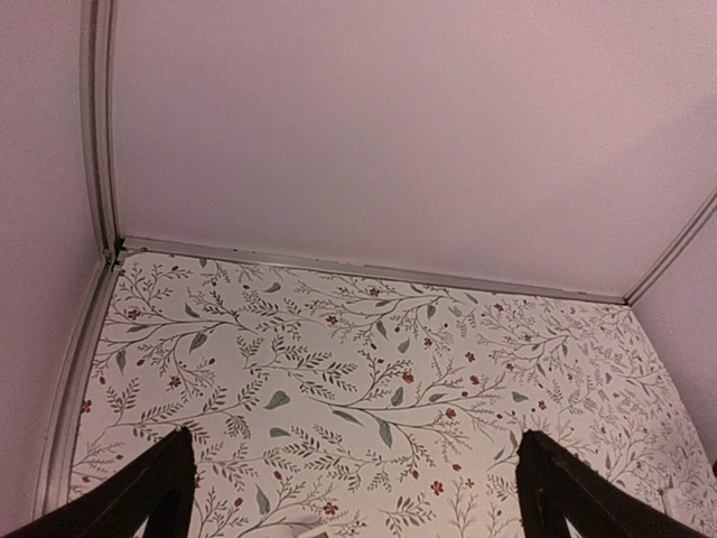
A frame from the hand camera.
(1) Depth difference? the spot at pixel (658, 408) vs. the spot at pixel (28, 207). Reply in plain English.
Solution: It's 316 mm farther away.
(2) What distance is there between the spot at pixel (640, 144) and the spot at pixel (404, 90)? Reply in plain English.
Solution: 446 mm
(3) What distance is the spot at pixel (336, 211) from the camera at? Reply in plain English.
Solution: 539 mm, roughly.
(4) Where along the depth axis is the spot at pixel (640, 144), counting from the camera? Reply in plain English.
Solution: I'd estimate 516 mm.
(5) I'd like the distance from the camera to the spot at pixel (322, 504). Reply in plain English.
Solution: It's 334 mm away.
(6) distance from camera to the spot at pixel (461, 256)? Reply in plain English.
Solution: It's roughly 645 mm from the lens.
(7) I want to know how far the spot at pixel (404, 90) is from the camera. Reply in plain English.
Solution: It's 423 mm away.
